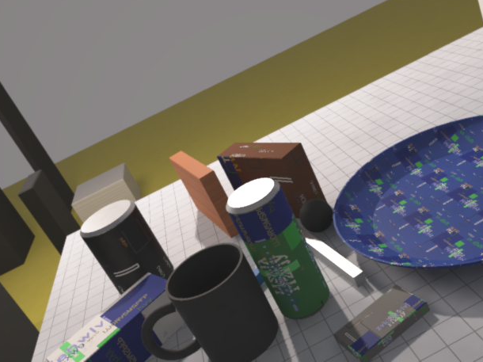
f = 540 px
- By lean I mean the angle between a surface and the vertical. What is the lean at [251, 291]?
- roughly 1 deg
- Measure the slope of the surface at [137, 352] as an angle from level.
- roughly 90 deg
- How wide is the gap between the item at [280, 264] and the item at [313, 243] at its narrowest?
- roughly 2.0 cm
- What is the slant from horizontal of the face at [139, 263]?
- roughly 90 deg
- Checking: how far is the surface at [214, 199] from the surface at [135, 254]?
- roughly 12.0 cm
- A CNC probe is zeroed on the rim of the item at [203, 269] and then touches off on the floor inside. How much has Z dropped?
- roughly 8.3 cm
